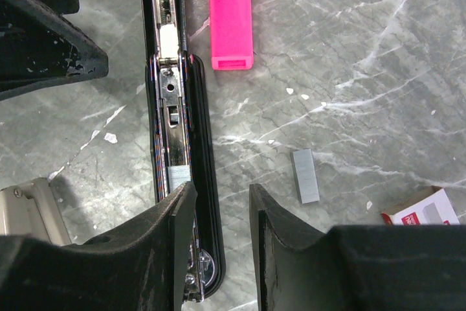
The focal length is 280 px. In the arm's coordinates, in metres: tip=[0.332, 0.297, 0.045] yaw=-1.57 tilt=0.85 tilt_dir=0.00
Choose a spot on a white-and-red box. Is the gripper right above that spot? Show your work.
White-and-red box: pixel (426, 210)
Going straight down, the gripper lands at: (224, 181)
Error right in the picture ~ 0.129 m
Error up in the picture ~ -0.016 m
Picture right, in the arm's axes = (cos(yaw), sin(yaw)) = (cos(-1.57), sin(-1.57)) = (0.001, -1.000)
Picture up, in the arm's axes = (-sin(yaw), cos(yaw)) = (1.000, 0.001)
Move = error right * picture right + error up * picture up = 0.129 * (0.001, -1.000) + (-0.016) * (1.000, 0.001) = (-0.016, -0.129) m
Goal = tip + move = (0.332, 0.297) + (-0.016, -0.129) = (0.316, 0.168) m
Distance to move = sqrt((-0.016)**2 + (-0.129)**2) = 0.130 m
Lined up (within 0.02 m)? 0.130 >= 0.02, so no
